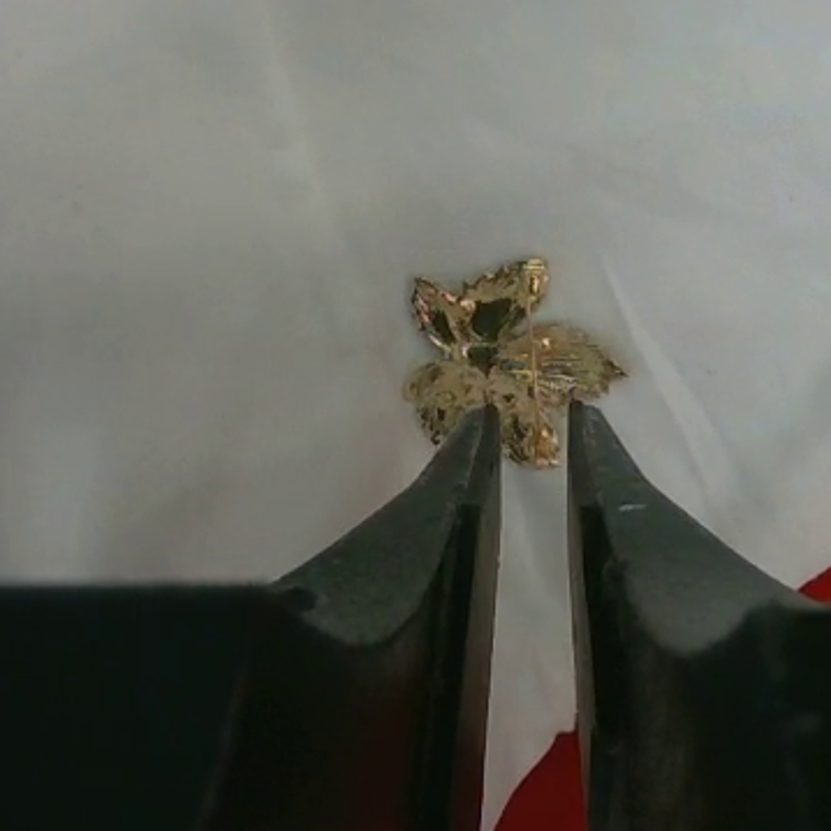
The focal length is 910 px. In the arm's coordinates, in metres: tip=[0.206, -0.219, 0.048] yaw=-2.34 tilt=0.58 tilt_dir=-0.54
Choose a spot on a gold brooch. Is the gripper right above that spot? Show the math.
Gold brooch: pixel (508, 362)
Spot straight below the gripper: (554, 364)
Gap right in the picture ~ -0.009 m
Gap up in the picture ~ -0.001 m
Picture right, in the arm's axes = (cos(yaw), sin(yaw)) = (cos(-2.34), sin(-2.34)) = (-0.696, -0.718)
Picture up, in the arm's axes = (-sin(yaw), cos(yaw)) = (0.718, -0.696)
Move = gap right * picture right + gap up * picture up = -0.009 * (-0.696, -0.718) + (-0.001) * (0.718, -0.696) = (0.006, 0.007) m
Goal = tip + move = (0.206, -0.219) + (0.006, 0.007) = (0.212, -0.212) m
Length of the move = sqrt(0.006**2 + 0.007**2) = 0.009 m
Lined up (within 0.02 m)? 0.009 < 0.02, so yes
